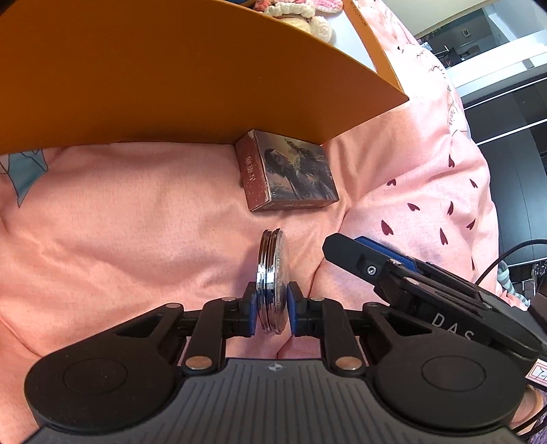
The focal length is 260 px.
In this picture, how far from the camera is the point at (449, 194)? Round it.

roughly 22 cm

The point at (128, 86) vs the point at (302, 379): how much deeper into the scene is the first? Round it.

roughly 4 cm

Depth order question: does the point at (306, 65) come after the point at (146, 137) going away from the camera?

no

